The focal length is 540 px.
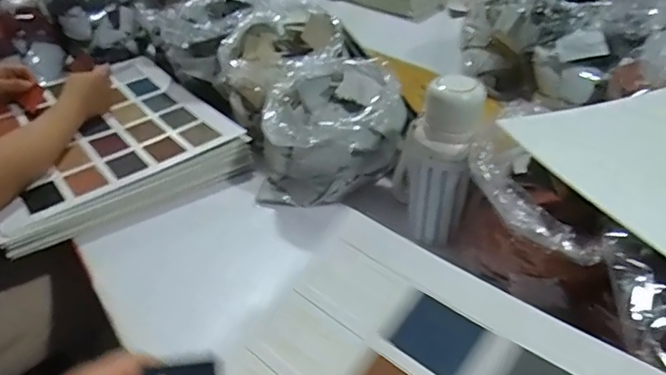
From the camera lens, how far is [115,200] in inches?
30.08

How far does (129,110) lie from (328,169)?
440 mm

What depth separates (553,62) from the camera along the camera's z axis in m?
0.889

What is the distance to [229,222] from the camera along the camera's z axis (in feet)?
2.563

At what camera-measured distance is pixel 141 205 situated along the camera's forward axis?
2.537ft

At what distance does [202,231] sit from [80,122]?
303mm

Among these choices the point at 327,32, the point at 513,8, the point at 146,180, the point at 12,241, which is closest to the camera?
the point at 12,241

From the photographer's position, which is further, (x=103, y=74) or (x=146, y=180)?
(x=103, y=74)

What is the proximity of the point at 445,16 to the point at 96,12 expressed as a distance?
0.864m

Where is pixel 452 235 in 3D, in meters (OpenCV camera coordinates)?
(0.156, 0.062, 0.707)

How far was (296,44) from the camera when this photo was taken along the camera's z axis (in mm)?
903

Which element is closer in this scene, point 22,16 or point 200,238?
point 200,238

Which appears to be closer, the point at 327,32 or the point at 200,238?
the point at 200,238

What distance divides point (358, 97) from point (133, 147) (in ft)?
1.208

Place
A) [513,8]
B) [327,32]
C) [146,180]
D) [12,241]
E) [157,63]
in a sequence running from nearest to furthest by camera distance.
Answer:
[12,241] < [146,180] < [327,32] < [513,8] < [157,63]

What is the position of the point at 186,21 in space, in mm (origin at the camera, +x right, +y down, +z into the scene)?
(-288, -326, 1073)

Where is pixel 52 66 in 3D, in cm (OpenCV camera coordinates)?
(-60.1, -26.0, 116.9)

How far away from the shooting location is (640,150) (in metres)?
0.616

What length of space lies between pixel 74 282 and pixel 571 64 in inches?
34.05

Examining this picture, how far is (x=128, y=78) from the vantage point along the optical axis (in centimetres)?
110.1

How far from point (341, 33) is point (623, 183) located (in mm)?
489

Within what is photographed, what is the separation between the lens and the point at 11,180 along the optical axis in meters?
0.792

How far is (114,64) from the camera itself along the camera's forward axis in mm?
1108
